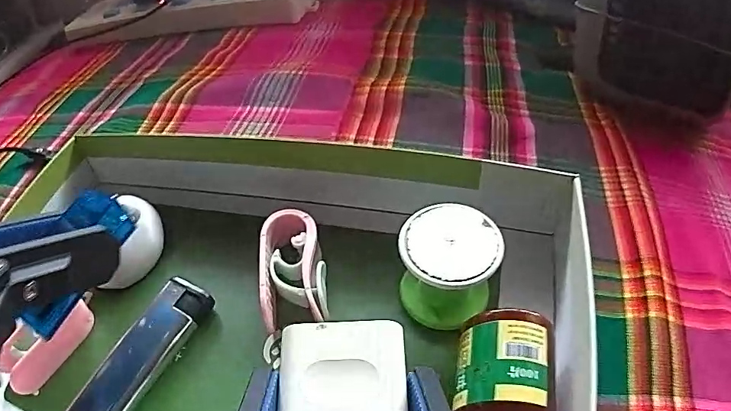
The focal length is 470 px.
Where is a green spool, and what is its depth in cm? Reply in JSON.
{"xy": [448, 266], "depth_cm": 14.3}
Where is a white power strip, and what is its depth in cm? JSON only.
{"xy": [195, 7], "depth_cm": 35.2}
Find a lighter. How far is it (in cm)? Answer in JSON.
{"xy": [140, 361], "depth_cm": 15.6}
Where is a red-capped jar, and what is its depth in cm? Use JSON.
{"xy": [502, 377], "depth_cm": 12.1}
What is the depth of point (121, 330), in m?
0.18
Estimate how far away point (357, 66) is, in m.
0.29
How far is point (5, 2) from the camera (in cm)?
42.2
